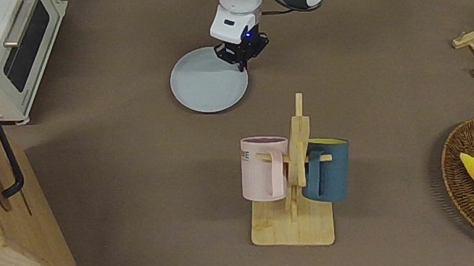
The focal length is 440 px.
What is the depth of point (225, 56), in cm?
101.1
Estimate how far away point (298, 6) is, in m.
0.848
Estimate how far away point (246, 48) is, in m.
1.016
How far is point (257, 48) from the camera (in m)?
1.039
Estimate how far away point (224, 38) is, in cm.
88.3
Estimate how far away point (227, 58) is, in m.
1.016
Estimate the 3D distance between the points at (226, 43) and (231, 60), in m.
0.057
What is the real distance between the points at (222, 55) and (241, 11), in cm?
15.6
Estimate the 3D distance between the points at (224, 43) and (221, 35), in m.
0.117
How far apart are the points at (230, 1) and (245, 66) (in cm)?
23.9
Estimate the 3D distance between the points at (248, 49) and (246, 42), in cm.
5.7
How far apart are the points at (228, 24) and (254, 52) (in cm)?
17.2
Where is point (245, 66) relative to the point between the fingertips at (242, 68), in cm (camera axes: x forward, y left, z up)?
-2.1, -0.8, 0.5
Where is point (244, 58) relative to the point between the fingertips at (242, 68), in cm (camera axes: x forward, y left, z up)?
-3.5, -0.7, 2.2
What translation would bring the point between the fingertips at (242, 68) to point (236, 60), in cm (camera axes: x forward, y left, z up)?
-4.4, 1.1, 1.8
